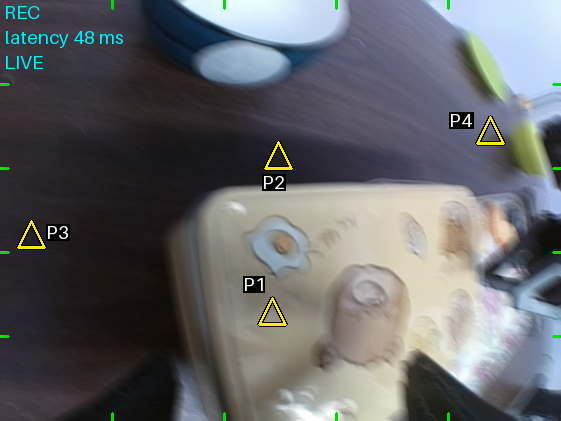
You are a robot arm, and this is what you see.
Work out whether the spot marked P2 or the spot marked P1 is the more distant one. The spot marked P2
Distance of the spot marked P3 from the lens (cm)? 10.1 cm
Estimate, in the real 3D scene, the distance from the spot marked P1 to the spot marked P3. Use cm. 11.6 cm
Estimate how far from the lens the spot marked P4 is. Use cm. 38.2 cm
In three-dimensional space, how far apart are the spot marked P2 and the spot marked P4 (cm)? 40.3 cm
